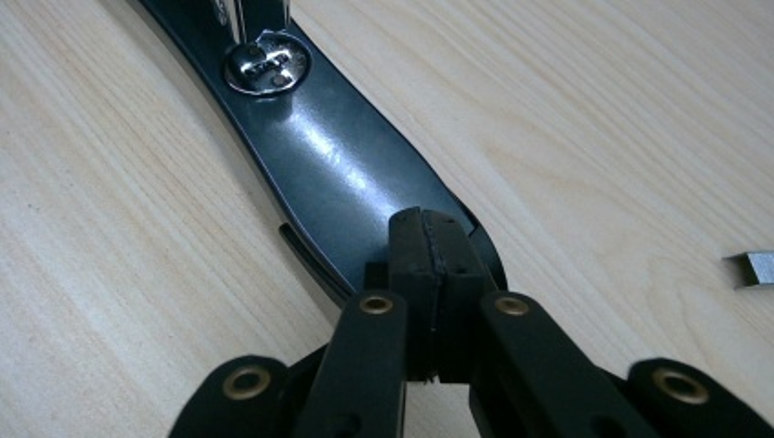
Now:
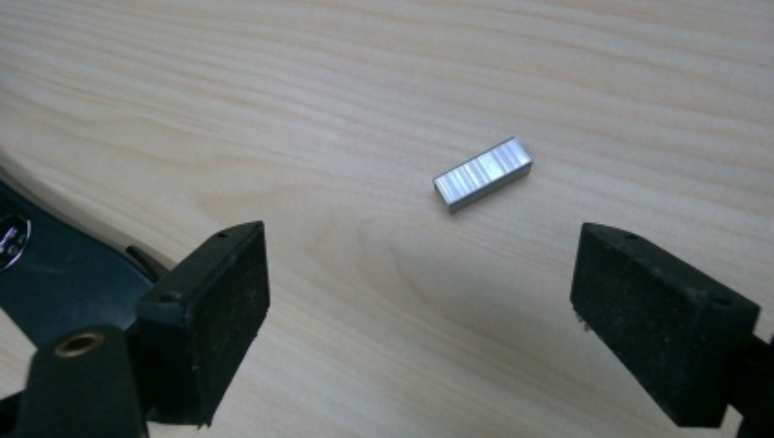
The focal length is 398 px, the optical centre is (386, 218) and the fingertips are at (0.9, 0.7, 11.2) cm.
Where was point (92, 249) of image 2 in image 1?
[383, 126]
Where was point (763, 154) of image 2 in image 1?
out of view
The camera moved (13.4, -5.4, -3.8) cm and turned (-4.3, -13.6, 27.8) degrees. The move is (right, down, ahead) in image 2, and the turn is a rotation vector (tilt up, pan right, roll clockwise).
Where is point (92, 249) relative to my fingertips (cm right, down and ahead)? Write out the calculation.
In image 1: (383, 126)
Lens distortion: small
Without the rotation = (383, 126) rotated by (4.3, 13.6, -27.8) degrees = (424, 83)
Parallax in x = 424 − 92 = 332 px
Pixels from centre = 424 − 386 = 38 px
Depth = (focal length × move right − pixels from centre × move ahead) / parallax = (398 × 13.4 − 38 × (-3.8)) / 332 = (5333.2 − (-144.4)) / 332 = 5477.6 / 332 = 16.5 cm
Right of the camera = (x − centre x) × depth / focal length = (92 − 386) × 16.5 / 398 = -12.2 cm
Down from the camera = (y − centre y) × depth / focal length = (249 − 218) × 16.5 / 398 = 1.3 cm
Offset = (right, down, depth) − fingertips = (-12.2, 1.3, 16.5) − (0.9, 0.7, 11.2) = (-13.1, 0.6, 5.3) cm
Between the fingers? no
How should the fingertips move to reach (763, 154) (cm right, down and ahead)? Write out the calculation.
In image 1: out of view, so can't triangulate
Depth ≈ 13.7 cm
Right of the camera = (x − centre x) × depth / focal length = (763 − 386) × 13.7 / 398 = 13.0 cm
Down from the camera = (y − centre y) × depth / focal length = (154 − 218) × 13.7 / 398 = -2.2 cm
Offset = (right, down, depth) − fingertips = (13.0, -2.2, 13.7) − (0.9, 0.7, 11.2) = (12.1, -2.9, 2.5) cm
Between the fingers? no
